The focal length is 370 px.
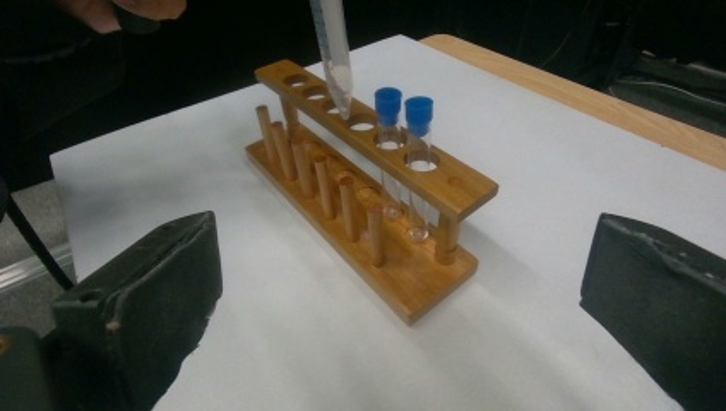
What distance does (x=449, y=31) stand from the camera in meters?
1.506

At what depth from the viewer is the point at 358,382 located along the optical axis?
0.723ft

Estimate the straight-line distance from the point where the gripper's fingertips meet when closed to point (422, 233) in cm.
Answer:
16.7

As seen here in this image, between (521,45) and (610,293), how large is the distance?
1557 mm

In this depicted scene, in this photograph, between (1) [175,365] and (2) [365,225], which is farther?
(2) [365,225]

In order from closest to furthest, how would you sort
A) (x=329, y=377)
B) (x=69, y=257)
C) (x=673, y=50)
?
(x=329, y=377)
(x=69, y=257)
(x=673, y=50)

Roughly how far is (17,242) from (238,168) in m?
1.312

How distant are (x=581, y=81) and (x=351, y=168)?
151.9 cm

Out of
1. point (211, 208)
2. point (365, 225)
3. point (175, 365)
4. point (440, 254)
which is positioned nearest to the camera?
point (175, 365)

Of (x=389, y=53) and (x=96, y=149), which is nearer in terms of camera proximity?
(x=96, y=149)

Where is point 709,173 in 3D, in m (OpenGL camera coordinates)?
(0.313, 0.028, -0.333)

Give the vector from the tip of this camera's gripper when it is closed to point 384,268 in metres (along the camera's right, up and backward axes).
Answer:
(0.007, -0.038, -0.149)

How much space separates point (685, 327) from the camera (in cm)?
6.4

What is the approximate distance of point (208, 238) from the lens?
8.2 centimetres

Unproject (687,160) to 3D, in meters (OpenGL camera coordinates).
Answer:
(0.306, 0.042, -0.348)

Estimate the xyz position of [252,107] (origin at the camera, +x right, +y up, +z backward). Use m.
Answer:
(-0.137, 0.122, -0.463)

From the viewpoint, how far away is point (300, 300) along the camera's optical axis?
0.263m

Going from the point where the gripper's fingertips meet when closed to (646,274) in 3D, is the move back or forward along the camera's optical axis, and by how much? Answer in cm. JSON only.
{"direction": "back", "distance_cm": 4.3}

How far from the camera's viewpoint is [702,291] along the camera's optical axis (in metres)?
0.061

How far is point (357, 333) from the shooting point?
9.57 inches

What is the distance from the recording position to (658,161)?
1.145 ft

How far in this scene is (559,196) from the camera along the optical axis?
1.061ft

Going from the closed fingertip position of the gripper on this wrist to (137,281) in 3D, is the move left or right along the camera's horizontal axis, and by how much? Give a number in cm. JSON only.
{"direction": "left", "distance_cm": 4.6}

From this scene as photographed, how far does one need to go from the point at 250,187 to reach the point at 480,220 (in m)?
0.210

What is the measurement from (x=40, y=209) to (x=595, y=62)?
7.037 ft

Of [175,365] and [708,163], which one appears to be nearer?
[175,365]

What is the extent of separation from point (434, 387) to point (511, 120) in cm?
30.4
